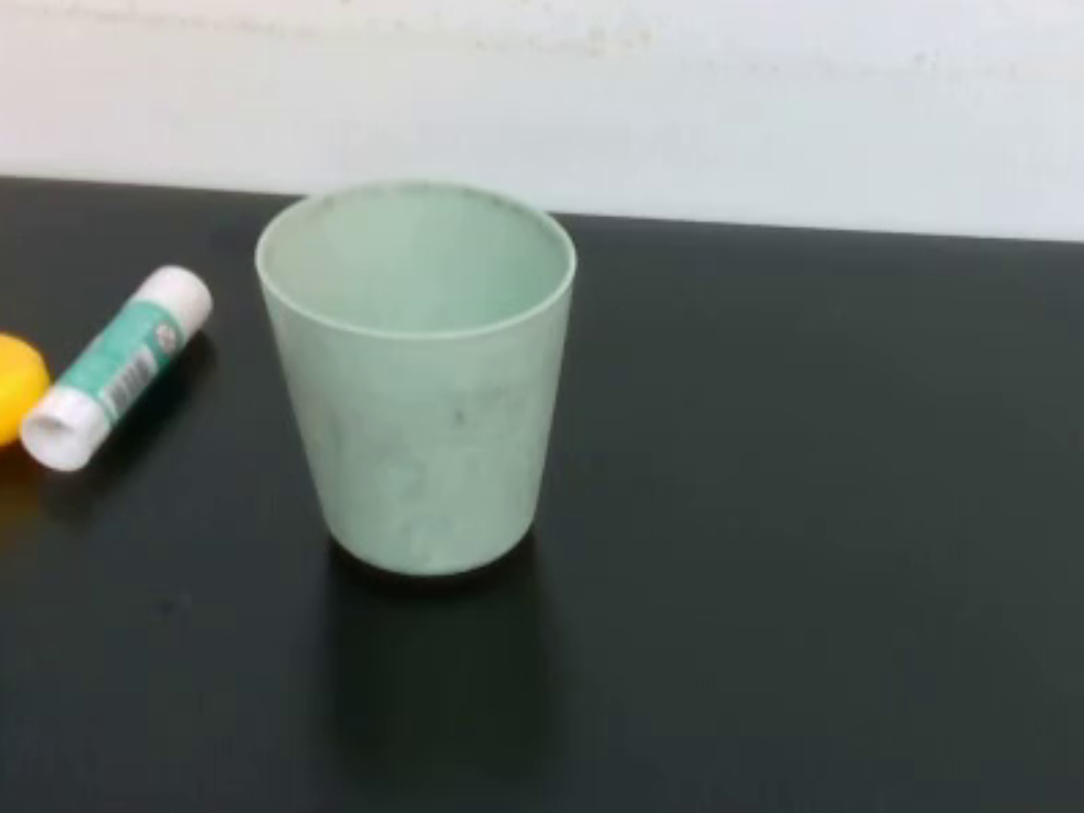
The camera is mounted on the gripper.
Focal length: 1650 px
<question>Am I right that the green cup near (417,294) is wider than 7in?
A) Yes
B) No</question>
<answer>B)</answer>
